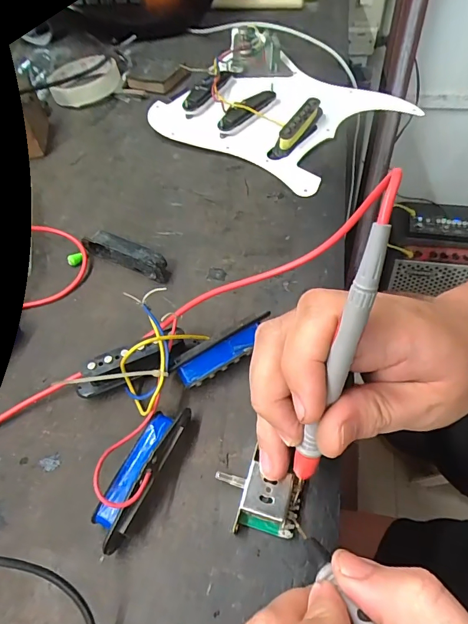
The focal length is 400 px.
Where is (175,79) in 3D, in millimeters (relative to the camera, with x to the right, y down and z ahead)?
(-71, -279, 483)

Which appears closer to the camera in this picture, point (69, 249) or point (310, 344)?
point (310, 344)

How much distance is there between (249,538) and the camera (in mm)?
207

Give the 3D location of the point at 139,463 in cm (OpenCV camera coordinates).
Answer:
(-5.1, 8.2, 21.7)

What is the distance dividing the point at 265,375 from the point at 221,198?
0.225m

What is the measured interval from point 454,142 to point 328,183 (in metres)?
0.754

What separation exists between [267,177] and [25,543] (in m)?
0.327

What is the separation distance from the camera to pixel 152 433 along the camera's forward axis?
8.93 inches

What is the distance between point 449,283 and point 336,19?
0.701m

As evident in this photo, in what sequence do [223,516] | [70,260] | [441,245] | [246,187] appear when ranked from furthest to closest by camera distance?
[441,245], [246,187], [70,260], [223,516]

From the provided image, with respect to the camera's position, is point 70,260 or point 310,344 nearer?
point 310,344

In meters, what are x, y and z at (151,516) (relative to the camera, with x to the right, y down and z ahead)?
(-0.045, 0.110, 0.215)

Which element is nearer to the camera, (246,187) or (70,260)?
(70,260)

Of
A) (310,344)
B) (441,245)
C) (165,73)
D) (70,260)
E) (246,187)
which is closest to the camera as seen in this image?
(310,344)

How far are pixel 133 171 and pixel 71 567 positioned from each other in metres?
0.322

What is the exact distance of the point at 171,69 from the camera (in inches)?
18.69

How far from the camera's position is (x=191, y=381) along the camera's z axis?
0.811 feet

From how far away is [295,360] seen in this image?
0.164 meters

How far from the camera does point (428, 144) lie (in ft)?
3.050

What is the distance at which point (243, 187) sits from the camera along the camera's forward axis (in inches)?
14.47

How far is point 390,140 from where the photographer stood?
0.834 metres

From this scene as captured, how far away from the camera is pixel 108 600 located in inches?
7.67

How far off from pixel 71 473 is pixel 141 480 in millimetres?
53
